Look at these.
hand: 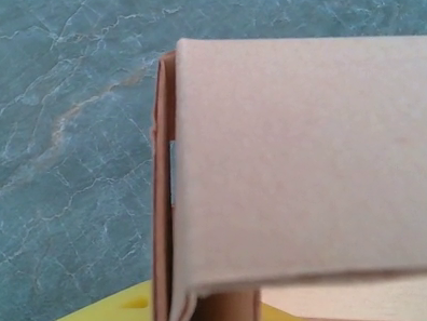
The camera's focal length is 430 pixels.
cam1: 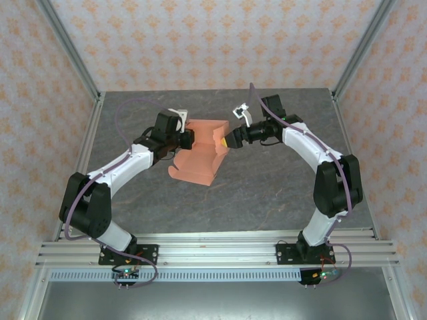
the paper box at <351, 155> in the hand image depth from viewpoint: 69 millimeters
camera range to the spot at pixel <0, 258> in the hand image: 214 millimeters
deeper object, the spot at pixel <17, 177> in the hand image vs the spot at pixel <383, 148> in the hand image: the spot at pixel <17, 177> in the hand image
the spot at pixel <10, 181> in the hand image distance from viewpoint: 227 millimeters
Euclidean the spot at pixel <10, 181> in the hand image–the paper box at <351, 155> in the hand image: 209 millimeters
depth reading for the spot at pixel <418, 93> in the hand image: 79 millimeters
